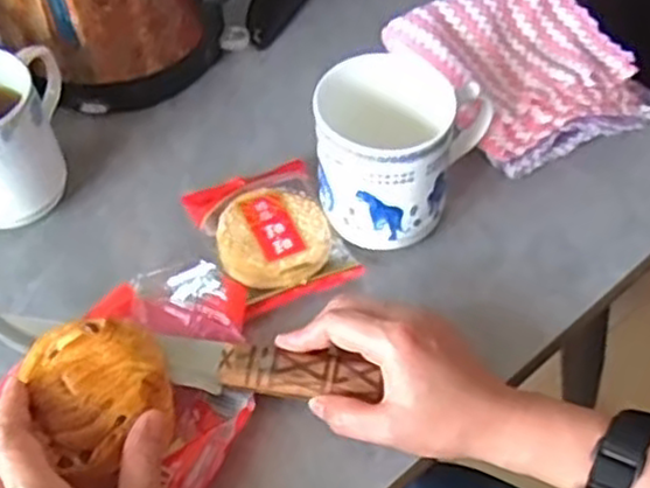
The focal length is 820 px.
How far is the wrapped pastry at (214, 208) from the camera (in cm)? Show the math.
Opposite edges: (235, 177), (304, 297)
Physical size ≈ 9.2 cm
Size in pixels = sqrt((304 - 235)^2 + (297 - 177)^2) = 138 px
Depth = focal length * physical size / size in pixels = 820 * 9.2 / 138 = 54.7 cm
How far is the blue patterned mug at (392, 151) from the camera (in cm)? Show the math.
Opposite edges: (400, 53), (400, 249)
Physical size ≈ 12.7 cm
Size in pixels = 249 - 53 = 196 px
Depth = focal length * physical size / size in pixels = 820 * 12.7 / 196 = 53.1 cm
